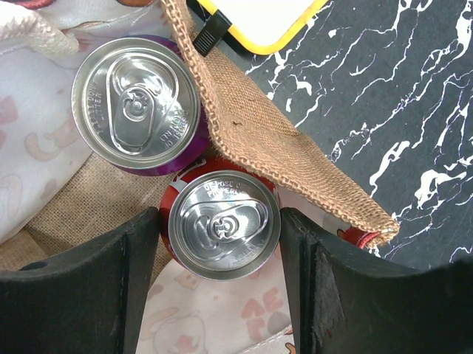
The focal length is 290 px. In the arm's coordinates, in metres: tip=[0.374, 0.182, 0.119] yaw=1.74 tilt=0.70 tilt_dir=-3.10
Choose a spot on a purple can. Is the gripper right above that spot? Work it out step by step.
Purple can: pixel (138, 112)
Going straight down, the gripper lands at: (221, 212)
Offset right in the image ≈ -0.035 m
Offset up in the image ≈ 0.050 m
Image right, in the arm's axes = (cos(yaw), sin(yaw)) = (cos(1.74), sin(1.74)) = (-0.168, 0.986)
Image up, in the arm's axes = (-sin(yaw), cos(yaw)) = (-0.986, -0.168)
Move = offset right × image right + offset up × image up = -0.035 × (-0.168, 0.986) + 0.050 × (-0.986, -0.168) = (-0.043, -0.043) m
Target = tip + move = (0.374, 0.182) + (-0.043, -0.043) = (0.331, 0.139) m
Distance to move = √((-0.043)² + (-0.043)²) = 0.061 m
Lined up (within 0.02 m)? 0.061 ≥ 0.02, so no
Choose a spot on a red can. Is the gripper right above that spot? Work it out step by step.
Red can: pixel (219, 209)
Going straight down, the gripper lands at: (221, 212)
Offset right in the image ≈ -0.002 m
Offset up in the image ≈ 0.005 m
Image right, in the arm's axes = (cos(yaw), sin(yaw)) = (cos(1.74), sin(1.74)) = (-0.168, 0.986)
Image up, in the arm's axes = (-sin(yaw), cos(yaw)) = (-0.986, -0.168)
Move = offset right × image right + offset up × image up = -0.002 × (-0.168, 0.986) + 0.005 × (-0.986, -0.168) = (-0.005, -0.003) m
Target = tip + move = (0.374, 0.182) + (-0.005, -0.003) = (0.369, 0.179) m
Distance to move = √((-0.005)² + (-0.003)²) = 0.006 m
Lined up (within 0.02 m)? 0.006 < 0.02, so yes
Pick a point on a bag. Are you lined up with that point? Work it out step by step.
Bag: pixel (112, 198)
Going straight down, the gripper lands at: (221, 212)
Offset right in the image ≈ -0.082 m
Offset up in the image ≈ -0.016 m (measured parallel to the ground, though from here the point appears above the landing spot)
Image right, in the arm's axes = (cos(yaw), sin(yaw)) = (cos(1.74), sin(1.74)) = (-0.168, 0.986)
Image up, in the arm's axes = (-sin(yaw), cos(yaw)) = (-0.986, -0.168)
Move = offset right × image right + offset up × image up = -0.082 × (-0.168, 0.986) + (-0.016) × (-0.986, -0.168) = (0.030, -0.078) m
Target = tip + move = (0.374, 0.182) + (0.030, -0.078) = (0.404, 0.104) m
Distance to move = √(0.030² + (-0.078)²) = 0.084 m
Lined up (within 0.02 m)? 0.084 ≥ 0.02, so no
